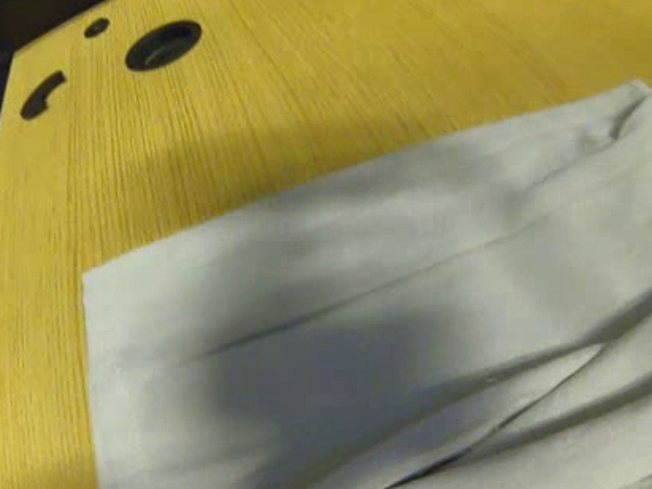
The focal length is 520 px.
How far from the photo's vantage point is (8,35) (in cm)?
38.6

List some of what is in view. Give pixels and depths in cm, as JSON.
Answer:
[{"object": "white trousers", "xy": [522, 299], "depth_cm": 16.4}, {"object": "yellow wooden worktop", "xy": [349, 30], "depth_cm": 27.7}]

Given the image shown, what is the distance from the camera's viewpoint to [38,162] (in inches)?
11.27

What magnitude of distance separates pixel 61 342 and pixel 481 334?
0.175 m

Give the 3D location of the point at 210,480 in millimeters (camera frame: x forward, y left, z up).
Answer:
(150, 36, -89)

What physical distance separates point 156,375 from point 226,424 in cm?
3.8

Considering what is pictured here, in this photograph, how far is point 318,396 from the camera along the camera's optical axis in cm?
16.0

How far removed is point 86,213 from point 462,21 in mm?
243

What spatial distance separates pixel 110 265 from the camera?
8.44 inches

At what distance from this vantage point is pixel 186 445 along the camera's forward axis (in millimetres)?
159

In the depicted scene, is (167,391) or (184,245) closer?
(167,391)

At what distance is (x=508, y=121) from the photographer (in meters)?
0.210

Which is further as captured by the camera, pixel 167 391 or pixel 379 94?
pixel 379 94

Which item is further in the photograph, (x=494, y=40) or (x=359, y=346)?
(x=494, y=40)

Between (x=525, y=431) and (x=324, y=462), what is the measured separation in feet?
0.211

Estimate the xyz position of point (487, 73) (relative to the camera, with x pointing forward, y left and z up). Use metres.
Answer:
(0.233, -0.084, 0.098)

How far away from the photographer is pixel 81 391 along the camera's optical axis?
0.182 metres

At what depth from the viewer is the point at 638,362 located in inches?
5.37
